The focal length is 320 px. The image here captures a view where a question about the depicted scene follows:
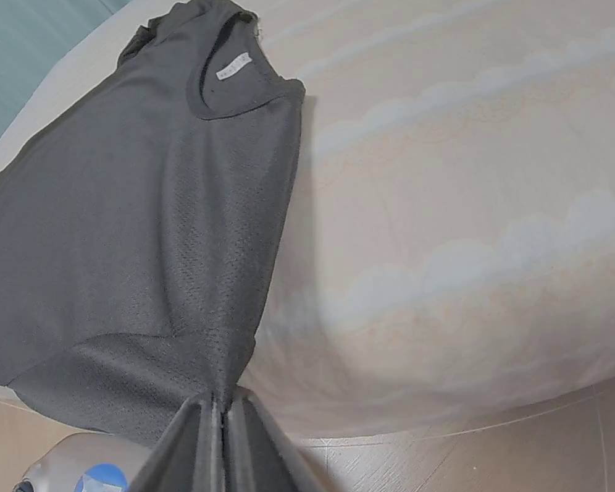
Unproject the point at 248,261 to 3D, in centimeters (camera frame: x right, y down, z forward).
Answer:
(-2.2, 0.6, 12.2)

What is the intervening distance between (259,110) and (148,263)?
104mm

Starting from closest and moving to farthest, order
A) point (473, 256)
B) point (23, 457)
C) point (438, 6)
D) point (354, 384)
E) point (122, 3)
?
point (473, 256) → point (354, 384) → point (438, 6) → point (23, 457) → point (122, 3)

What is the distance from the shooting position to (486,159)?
124mm

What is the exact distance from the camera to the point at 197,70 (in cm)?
22.8

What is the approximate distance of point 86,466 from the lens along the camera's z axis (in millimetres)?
276

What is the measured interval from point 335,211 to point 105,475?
14.84 inches

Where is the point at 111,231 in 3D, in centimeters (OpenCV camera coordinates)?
(-12.4, -0.8, 17.9)

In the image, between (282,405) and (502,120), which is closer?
(502,120)

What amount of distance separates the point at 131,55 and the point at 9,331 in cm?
38.6

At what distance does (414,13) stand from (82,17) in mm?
1907

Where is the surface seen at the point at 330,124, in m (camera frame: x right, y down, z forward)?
(0.014, -0.062, 0.164)

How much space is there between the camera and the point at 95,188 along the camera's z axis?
0.703 feet

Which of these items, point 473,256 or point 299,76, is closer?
point 473,256

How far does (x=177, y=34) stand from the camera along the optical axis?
0.296 meters

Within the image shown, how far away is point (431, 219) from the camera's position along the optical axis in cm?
12.3

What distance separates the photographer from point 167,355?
119 mm

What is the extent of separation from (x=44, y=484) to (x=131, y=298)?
0.400m

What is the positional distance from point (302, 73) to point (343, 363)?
6.88 inches

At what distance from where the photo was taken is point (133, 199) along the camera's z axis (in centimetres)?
18.4

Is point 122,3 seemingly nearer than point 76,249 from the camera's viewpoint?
No

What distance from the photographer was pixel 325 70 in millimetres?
190

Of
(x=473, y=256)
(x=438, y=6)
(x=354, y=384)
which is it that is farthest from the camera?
(x=438, y=6)
